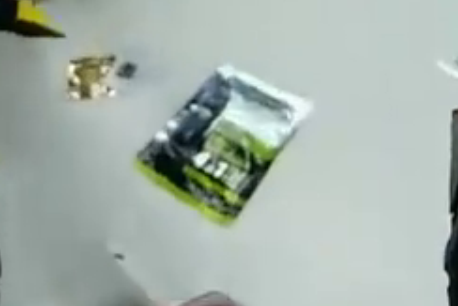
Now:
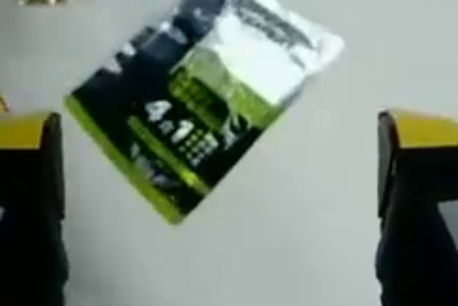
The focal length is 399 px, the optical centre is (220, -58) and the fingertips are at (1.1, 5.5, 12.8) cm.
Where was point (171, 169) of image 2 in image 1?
[219, 194]
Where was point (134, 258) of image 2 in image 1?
[204, 253]
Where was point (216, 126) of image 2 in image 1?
[242, 164]
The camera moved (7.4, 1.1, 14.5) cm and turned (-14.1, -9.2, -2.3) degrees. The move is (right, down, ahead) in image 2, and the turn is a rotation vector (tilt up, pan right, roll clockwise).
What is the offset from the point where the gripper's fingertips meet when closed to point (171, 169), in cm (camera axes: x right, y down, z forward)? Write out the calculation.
Match in image 1: (219, 194)
Lens distortion: large, but it mostly cancels out here
With the camera's turn undone = (219, 194) rotated by (14.1, 9.2, 2.3) degrees = (273, 76)
Shift in x = 273 - 171 = 102 px
Pixels from centre = 273 - 220 = 53 px
Depth = (focal length × move right - pixels from centre × move ahead) / shift = (399 × 7.4 - 53 × 14.5) / 102 = (2952.6 - 768.5) / 102 = 2184.1 / 102 = 21.4 cm
Right of the camera ≈ -3.0 cm
Down from the camera ≈ 13.9 cm
Offset = (right, down, depth) - fingertips = (-3.0, 13.9, 21.4) - (1.1, 5.5, 12.8) = (-4.1, 8.4, 8.6) cm
If I closed now, would that point be between the fingertips? no
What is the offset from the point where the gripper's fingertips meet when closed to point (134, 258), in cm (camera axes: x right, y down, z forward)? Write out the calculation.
Match in image 1: (204, 253)
Lens distortion: too large to triangulate
Depth ≈ 16.9 cm
Right of the camera ≈ -4.9 cm
Down from the camera ≈ 17.8 cm
Offset = (right, down, depth) - fingertips = (-4.9, 17.8, 16.9) - (1.1, 5.5, 12.8) = (-6.0, 12.3, 4.1) cm
If I closed now, would that point be between the fingertips? no
